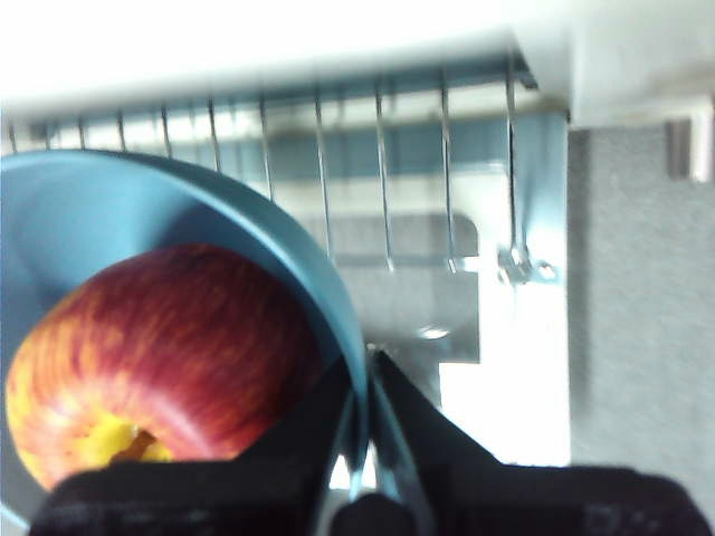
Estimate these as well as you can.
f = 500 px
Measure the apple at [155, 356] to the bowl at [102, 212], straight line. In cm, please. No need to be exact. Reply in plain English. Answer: A straight line from the apple at [155, 356] to the bowl at [102, 212] would be 5 cm long.
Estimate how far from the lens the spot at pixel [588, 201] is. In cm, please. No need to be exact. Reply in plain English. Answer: The camera sees the spot at pixel [588, 201] at a depth of 23 cm.
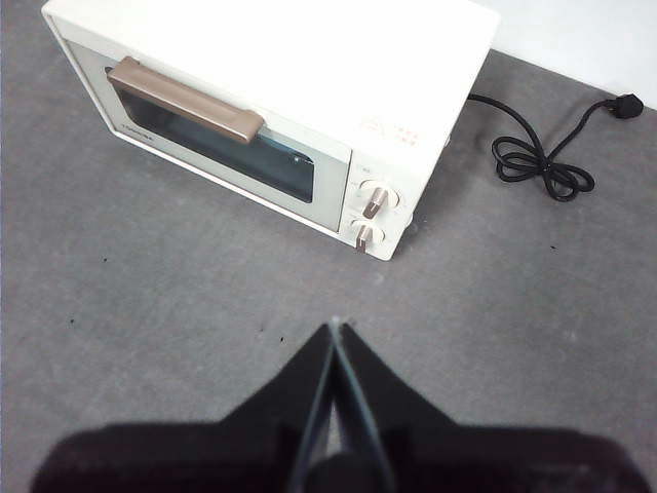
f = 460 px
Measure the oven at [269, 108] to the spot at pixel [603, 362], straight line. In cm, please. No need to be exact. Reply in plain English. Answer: A straight line from the oven at [269, 108] to the spot at pixel [603, 362] would be 45 cm long.
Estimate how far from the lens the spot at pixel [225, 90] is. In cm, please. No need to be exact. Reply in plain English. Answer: The camera sees the spot at pixel [225, 90] at a depth of 38 cm.
